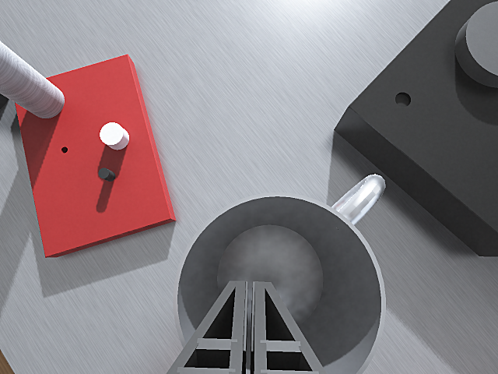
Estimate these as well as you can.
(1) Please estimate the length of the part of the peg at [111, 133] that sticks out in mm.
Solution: approximately 12 mm
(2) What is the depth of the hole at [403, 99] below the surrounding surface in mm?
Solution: approximately 3 mm
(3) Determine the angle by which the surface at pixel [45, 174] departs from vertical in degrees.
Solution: approximately 90°
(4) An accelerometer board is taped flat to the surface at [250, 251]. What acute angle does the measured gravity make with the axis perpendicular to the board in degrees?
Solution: approximately 0°
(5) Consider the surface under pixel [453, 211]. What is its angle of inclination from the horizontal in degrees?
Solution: approximately 90°
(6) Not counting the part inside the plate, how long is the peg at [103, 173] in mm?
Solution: approximately 11 mm
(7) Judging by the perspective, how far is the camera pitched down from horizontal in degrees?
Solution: approximately 80°
